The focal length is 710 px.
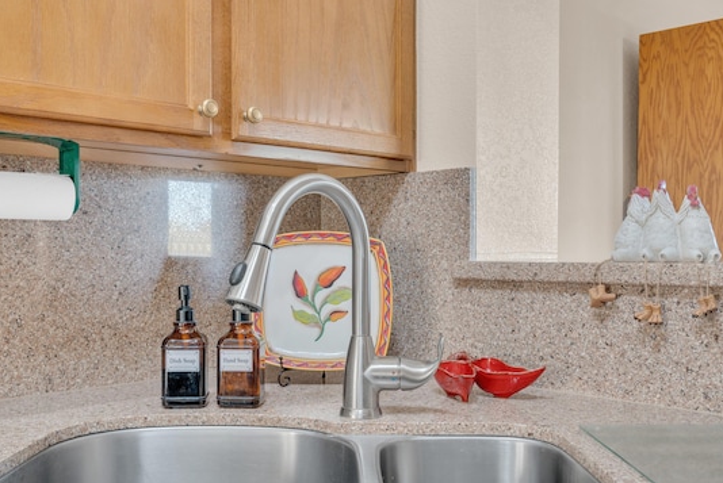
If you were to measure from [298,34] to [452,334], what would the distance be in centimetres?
65

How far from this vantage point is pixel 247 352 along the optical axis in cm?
117

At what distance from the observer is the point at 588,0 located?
6.04 ft

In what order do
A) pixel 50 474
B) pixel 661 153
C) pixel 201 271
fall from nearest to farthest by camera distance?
pixel 50 474
pixel 201 271
pixel 661 153

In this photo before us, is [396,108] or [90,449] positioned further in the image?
[396,108]

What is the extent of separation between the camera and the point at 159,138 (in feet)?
3.62

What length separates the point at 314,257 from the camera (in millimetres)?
1449

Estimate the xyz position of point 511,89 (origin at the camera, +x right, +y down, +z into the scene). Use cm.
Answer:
(32, -33, 154)

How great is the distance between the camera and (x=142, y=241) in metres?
1.40

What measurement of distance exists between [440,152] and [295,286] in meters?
0.40

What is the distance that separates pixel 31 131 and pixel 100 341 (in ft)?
1.66

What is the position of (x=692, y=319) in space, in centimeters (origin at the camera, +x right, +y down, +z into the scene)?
(51, 12, 111)

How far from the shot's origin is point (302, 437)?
3.60 feet

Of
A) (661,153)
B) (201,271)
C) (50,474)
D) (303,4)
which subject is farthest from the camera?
(661,153)

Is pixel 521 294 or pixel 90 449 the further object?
pixel 521 294

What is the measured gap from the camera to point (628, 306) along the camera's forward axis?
1.19 m

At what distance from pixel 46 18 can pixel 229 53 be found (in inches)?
11.6

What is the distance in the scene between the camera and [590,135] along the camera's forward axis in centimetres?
191

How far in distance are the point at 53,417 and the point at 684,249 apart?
3.34 feet

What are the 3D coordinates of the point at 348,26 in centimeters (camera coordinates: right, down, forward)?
(-2, -40, 133)

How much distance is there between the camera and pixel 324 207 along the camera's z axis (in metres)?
1.70

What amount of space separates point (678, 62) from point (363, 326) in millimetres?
1301

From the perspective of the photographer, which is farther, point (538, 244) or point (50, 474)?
point (538, 244)
